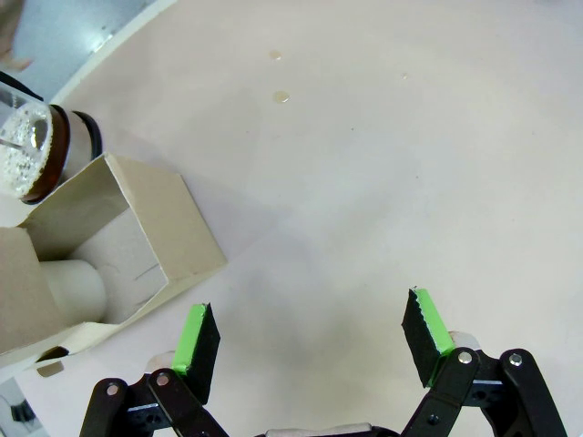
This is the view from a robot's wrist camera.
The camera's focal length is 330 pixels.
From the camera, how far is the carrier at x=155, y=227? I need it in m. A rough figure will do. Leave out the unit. 0.17
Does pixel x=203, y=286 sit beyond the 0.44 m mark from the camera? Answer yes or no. no
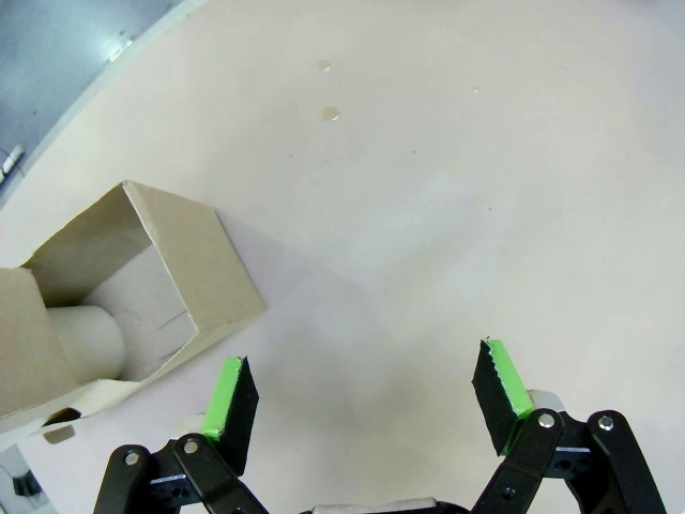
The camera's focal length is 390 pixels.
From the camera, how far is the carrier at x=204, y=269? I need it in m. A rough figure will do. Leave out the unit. 0.19
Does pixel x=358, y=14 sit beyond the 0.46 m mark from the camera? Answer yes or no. no
